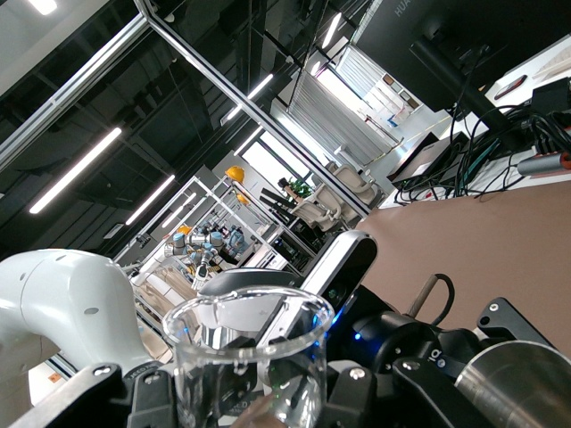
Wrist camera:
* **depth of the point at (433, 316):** 54.6 centimetres.
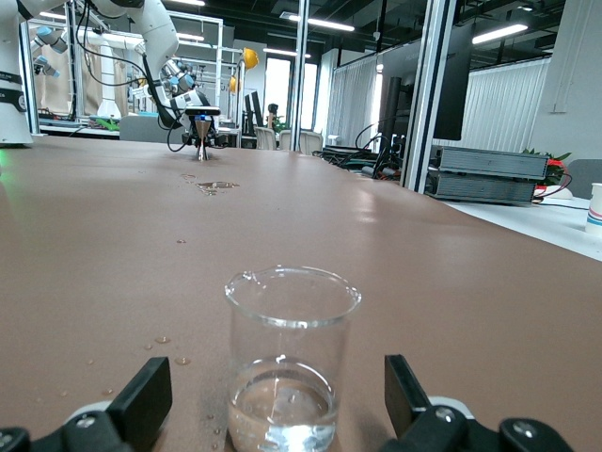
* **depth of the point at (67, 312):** 21.9 centimetres.
